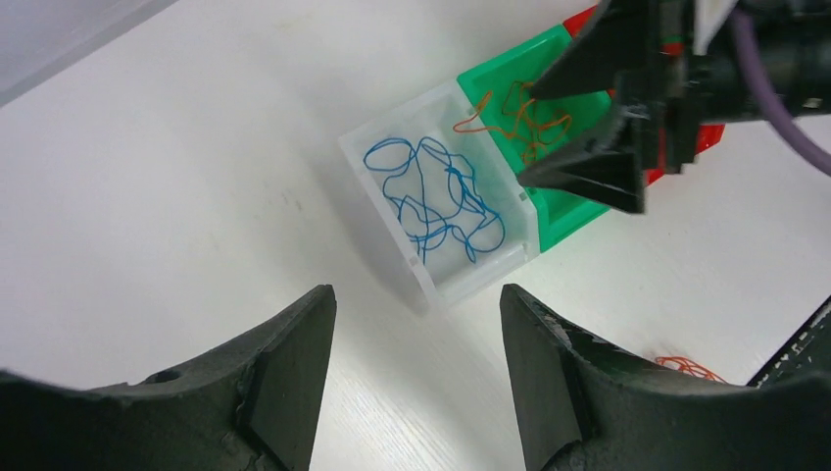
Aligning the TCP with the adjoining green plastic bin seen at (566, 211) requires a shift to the right.
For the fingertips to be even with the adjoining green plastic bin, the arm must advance 199 mm.
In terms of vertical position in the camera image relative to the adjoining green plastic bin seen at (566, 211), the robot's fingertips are further down.
